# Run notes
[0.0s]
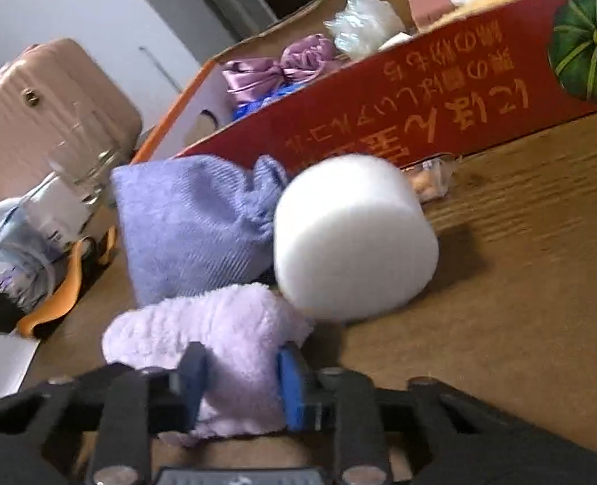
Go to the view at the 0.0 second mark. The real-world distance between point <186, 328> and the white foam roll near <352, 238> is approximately 6.7 cm.
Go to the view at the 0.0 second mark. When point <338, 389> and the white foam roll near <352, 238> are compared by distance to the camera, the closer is point <338, 389>.
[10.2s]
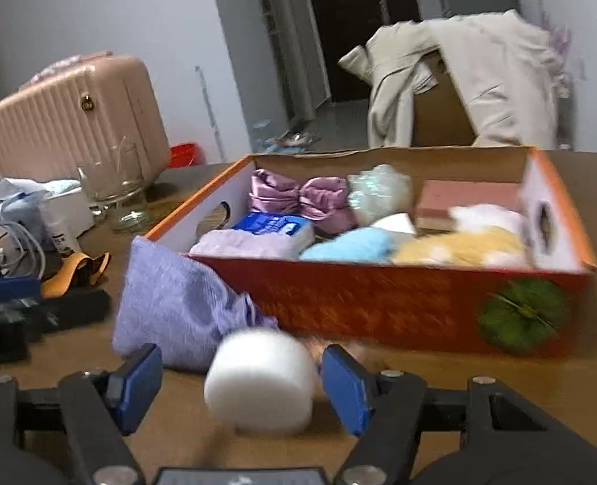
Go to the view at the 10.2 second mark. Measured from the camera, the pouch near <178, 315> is 27.0 cm away.
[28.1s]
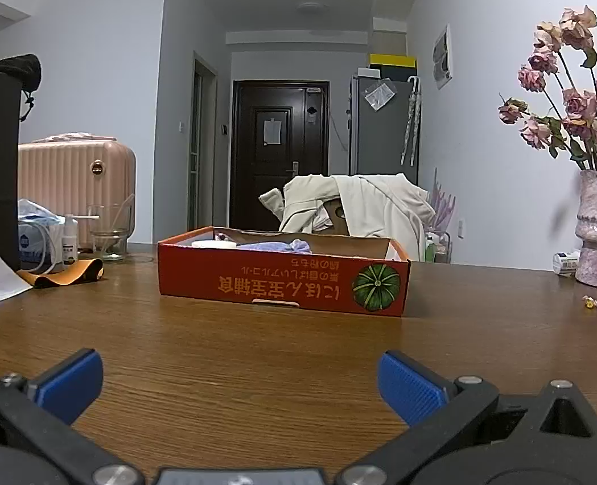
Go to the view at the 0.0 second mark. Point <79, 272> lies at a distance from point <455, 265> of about 32.7 cm.
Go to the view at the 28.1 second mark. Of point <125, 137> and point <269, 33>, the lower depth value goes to point <125, 137>.
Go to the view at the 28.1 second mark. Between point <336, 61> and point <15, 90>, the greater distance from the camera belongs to point <336, 61>.
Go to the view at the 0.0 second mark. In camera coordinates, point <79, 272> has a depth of 35.4 cm.
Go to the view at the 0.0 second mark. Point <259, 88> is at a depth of 35.8 cm.
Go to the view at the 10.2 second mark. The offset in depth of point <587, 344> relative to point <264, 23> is -293.3 cm.
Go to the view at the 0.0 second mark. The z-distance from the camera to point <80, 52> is 54.0 cm.
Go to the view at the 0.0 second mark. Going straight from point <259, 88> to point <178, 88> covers 263.0 cm.
